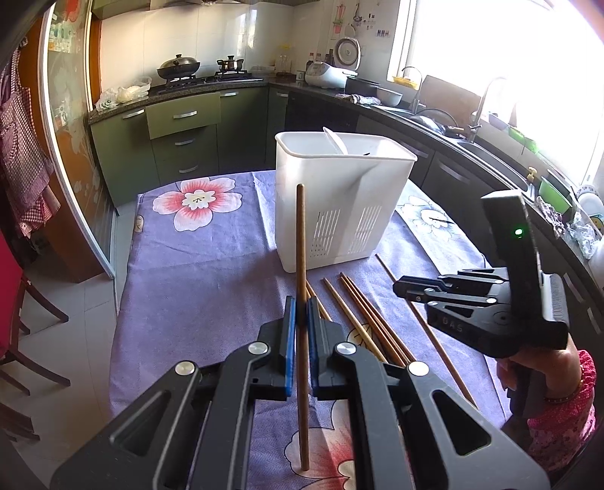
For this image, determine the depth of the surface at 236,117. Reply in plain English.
The surface at 236,117 is at a depth of 141.0 centimetres.

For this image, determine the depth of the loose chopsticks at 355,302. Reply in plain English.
The loose chopsticks at 355,302 is at a depth of 26.6 centimetres.

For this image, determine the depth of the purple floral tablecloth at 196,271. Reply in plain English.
The purple floral tablecloth at 196,271 is at a depth of 27.5 centimetres.

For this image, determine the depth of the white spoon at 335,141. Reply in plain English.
The white spoon at 335,141 is at a depth of 21.4 centimetres.

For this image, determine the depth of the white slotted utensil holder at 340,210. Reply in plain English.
The white slotted utensil holder at 340,210 is at a depth of 23.1 centimetres.

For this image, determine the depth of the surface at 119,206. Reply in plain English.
The surface at 119,206 is at a depth of 133.2 centimetres.

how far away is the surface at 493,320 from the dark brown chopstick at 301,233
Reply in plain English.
Between the dark brown chopstick at 301,233 and the surface at 493,320, the distance is 14.2 centimetres.

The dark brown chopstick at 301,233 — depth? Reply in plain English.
From the viewpoint of this photo, the dark brown chopstick at 301,233 is 14.4 centimetres away.

